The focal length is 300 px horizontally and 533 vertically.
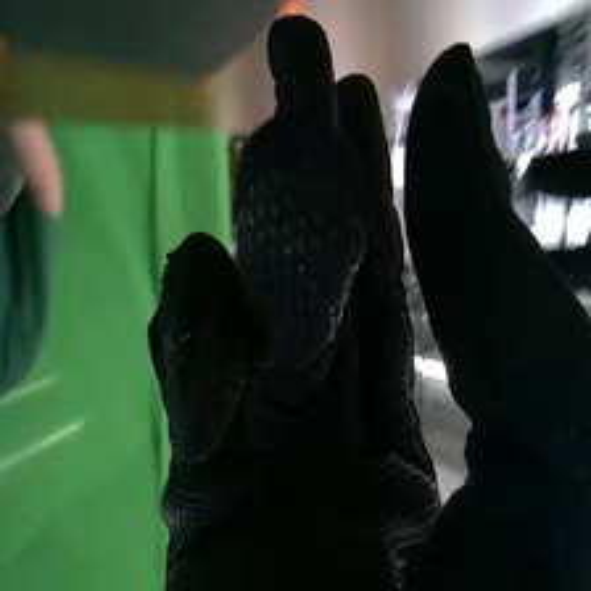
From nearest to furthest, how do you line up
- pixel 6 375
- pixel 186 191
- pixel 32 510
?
1. pixel 6 375
2. pixel 32 510
3. pixel 186 191

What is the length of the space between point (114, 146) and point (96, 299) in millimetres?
310

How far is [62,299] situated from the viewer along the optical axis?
0.96 m

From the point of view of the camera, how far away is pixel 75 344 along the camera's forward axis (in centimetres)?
100.0

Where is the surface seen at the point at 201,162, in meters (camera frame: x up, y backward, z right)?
(0.318, -1.281, -0.415)

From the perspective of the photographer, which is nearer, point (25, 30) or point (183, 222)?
point (25, 30)

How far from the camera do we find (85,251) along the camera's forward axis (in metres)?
1.00

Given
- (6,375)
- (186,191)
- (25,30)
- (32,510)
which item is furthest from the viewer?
(186,191)

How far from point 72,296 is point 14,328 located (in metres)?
0.33

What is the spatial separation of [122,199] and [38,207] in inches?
16.86

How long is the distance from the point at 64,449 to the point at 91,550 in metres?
0.24

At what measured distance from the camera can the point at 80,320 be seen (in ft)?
3.30

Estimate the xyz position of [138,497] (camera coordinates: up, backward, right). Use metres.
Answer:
(-0.460, -1.186, -0.641)

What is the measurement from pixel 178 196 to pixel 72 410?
568 millimetres

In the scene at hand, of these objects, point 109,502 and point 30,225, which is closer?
point 30,225

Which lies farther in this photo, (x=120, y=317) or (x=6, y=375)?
(x=120, y=317)

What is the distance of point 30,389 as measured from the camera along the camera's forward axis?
0.92 metres

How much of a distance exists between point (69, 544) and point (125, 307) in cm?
49.4

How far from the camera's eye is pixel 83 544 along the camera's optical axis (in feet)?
3.47

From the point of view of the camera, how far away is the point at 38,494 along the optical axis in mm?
957

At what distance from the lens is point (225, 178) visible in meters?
1.37

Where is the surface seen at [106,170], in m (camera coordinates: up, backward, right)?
(0.242, -1.031, -0.667)

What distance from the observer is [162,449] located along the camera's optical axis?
1.24 metres
